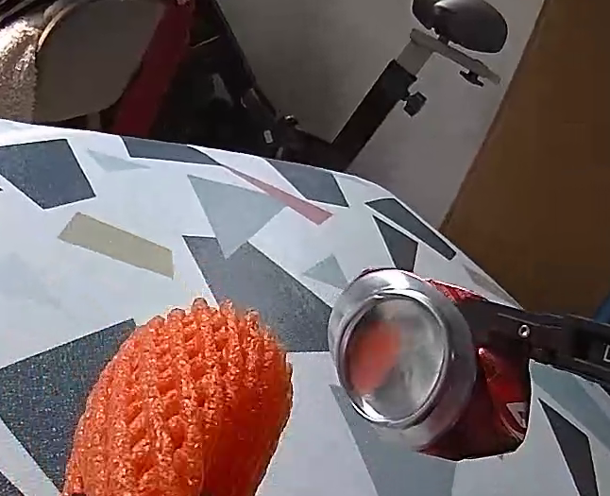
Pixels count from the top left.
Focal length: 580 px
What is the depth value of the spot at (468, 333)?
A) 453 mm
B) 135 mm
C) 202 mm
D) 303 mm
C
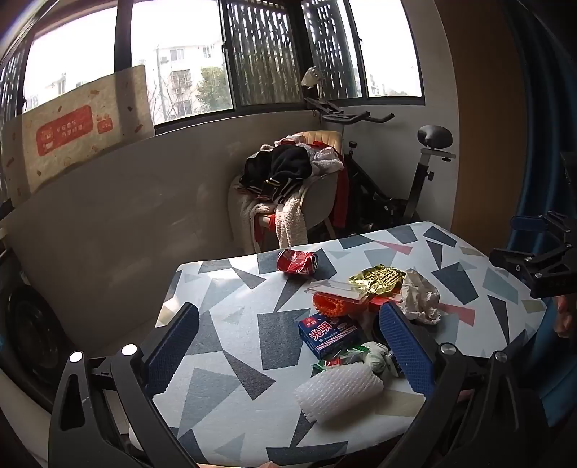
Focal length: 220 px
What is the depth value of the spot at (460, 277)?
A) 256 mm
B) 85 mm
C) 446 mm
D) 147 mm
C
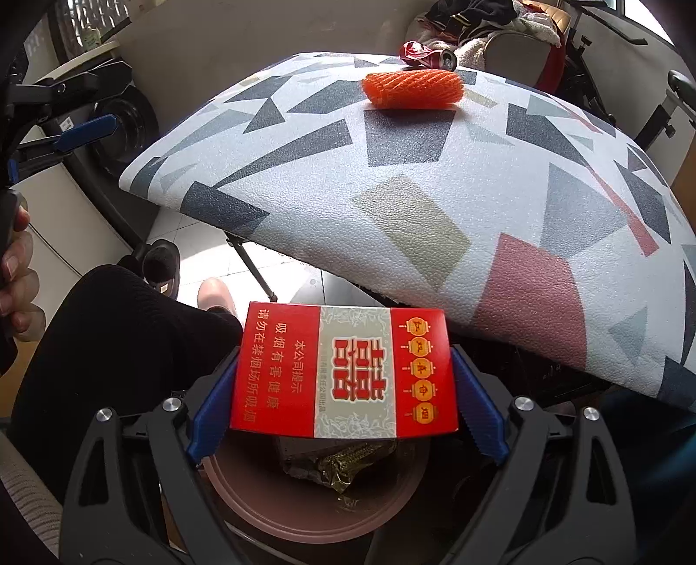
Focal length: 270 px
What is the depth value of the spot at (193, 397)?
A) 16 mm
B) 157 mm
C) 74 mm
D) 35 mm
C
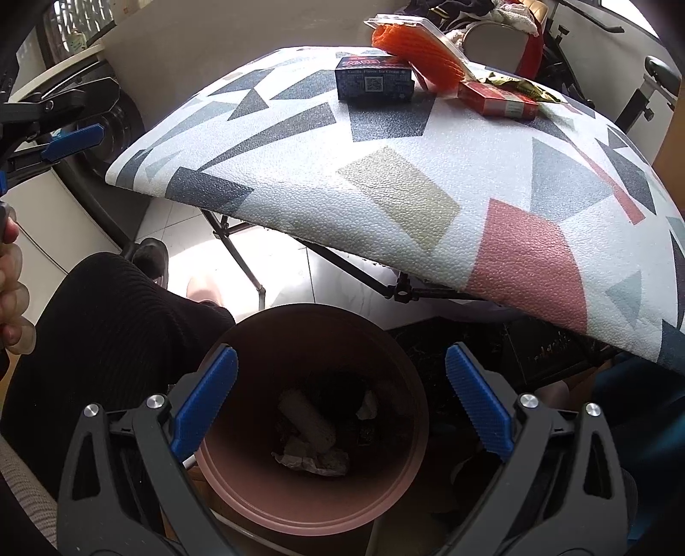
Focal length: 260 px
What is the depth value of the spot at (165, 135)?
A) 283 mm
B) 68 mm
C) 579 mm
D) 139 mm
A
